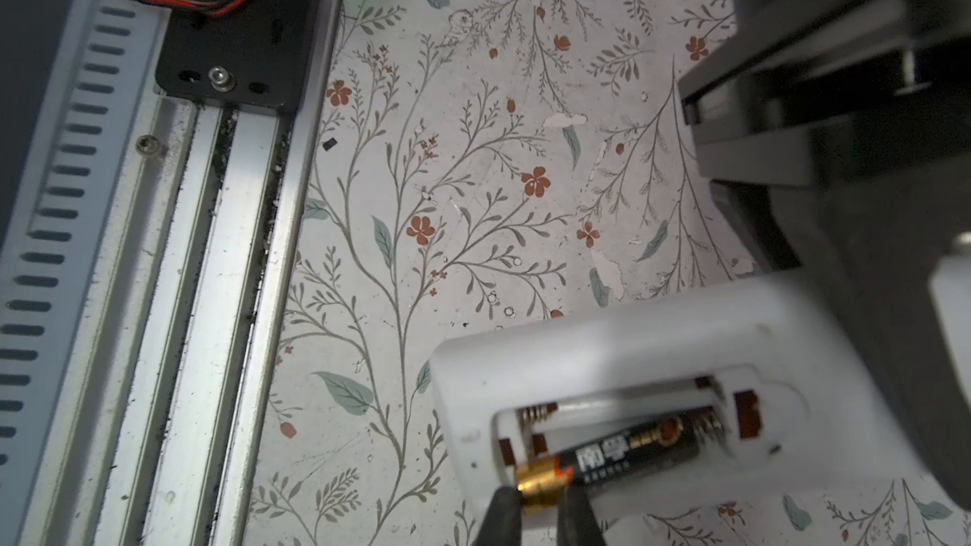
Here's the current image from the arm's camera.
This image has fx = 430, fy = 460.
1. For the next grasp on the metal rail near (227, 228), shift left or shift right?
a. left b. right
a.
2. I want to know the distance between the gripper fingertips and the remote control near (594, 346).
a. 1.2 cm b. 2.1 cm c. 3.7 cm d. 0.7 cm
c.
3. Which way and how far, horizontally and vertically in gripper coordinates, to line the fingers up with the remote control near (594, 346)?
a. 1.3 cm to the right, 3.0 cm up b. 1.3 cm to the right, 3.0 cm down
a.
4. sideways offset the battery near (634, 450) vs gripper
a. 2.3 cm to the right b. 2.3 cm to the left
a.
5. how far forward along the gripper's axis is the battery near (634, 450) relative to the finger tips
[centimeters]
0.8 cm
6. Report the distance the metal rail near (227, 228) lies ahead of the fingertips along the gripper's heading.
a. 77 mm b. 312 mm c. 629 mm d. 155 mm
d.
